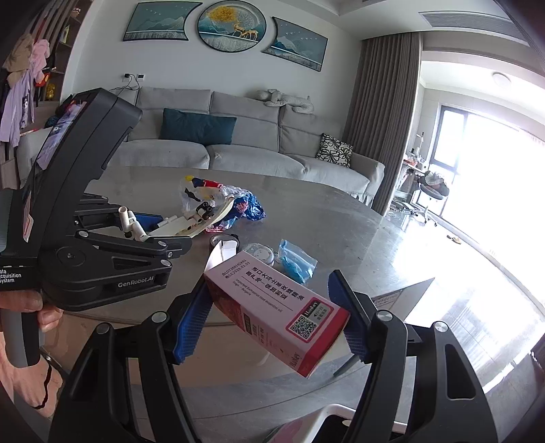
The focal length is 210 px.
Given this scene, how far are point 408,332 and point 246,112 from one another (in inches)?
82.41

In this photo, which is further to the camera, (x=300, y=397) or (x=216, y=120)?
(x=216, y=120)

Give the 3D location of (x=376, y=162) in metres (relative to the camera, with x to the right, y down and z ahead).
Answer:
(1.051, -0.623, 1.840)

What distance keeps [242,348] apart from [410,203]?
389.7 cm

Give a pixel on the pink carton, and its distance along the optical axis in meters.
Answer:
(272,303), 0.081 meters

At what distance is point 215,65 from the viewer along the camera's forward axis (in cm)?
162.4

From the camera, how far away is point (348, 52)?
6.470ft

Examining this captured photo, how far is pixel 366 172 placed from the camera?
189.7 cm

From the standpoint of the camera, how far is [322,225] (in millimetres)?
497

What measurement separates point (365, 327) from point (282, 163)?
59.79 inches

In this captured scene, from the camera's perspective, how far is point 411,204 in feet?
10.153

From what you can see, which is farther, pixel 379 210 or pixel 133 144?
pixel 379 210

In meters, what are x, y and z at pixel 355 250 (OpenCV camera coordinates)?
(0.179, 0.055, 0.417)

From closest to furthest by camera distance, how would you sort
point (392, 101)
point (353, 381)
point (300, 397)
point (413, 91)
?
point (300, 397) < point (353, 381) < point (413, 91) < point (392, 101)

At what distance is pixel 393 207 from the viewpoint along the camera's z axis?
2.732 metres

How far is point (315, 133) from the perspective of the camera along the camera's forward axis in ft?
6.949

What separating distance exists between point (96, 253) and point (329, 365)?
0.696 metres

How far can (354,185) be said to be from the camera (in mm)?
1802
